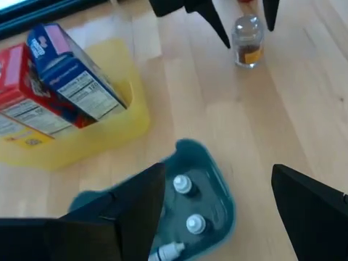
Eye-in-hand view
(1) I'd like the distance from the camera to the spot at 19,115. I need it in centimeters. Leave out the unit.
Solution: 27.3
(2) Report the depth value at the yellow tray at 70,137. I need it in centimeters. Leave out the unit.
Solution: 28.2
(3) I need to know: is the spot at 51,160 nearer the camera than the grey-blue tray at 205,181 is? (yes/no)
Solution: no
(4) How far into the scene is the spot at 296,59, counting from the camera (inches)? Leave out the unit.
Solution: 11.8
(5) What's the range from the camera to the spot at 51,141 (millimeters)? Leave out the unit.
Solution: 283
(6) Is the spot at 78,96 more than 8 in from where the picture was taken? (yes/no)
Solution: yes
